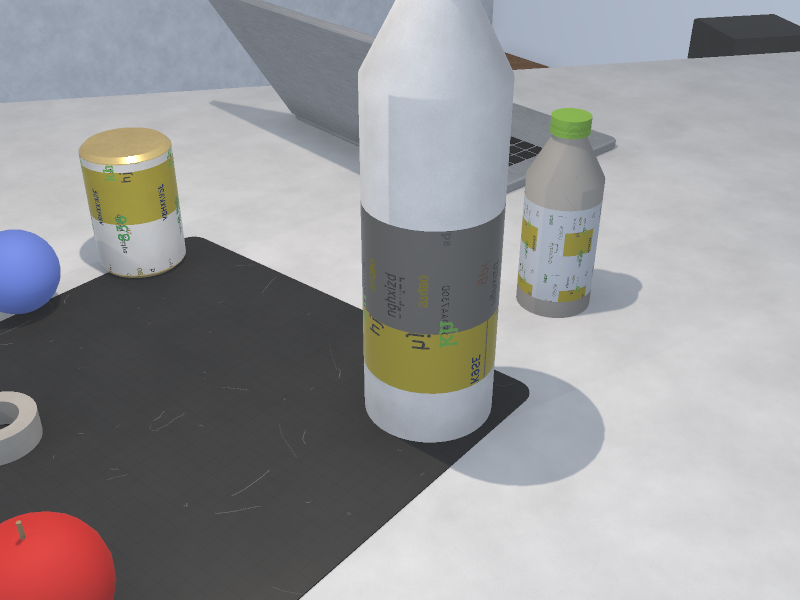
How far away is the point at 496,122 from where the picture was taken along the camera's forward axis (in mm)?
501

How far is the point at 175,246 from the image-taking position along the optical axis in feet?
2.578

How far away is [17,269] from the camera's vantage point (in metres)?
0.692

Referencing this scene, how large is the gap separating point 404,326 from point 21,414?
25.7 centimetres

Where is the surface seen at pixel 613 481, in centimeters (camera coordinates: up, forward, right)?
(-11.3, 57.1, 13.3)

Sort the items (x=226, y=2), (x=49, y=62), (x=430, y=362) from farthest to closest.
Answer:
1. (x=49, y=62)
2. (x=226, y=2)
3. (x=430, y=362)

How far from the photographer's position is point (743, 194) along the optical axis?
3.054 ft

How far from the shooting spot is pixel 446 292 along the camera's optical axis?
54.1 cm

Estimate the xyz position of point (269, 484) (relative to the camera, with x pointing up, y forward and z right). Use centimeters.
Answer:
(-11.4, 56.6, -8.1)

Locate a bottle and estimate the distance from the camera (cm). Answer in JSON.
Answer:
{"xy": [561, 220], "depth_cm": 68.7}

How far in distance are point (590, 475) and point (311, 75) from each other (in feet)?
1.807

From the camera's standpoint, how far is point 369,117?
50.5 centimetres

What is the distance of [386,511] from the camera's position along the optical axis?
0.547 meters

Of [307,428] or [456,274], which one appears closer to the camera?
[456,274]

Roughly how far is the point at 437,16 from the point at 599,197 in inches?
10.22

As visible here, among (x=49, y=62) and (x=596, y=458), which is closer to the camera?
(x=596, y=458)

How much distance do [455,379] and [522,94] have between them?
2.296ft

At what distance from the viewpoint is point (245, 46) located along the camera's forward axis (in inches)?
40.09
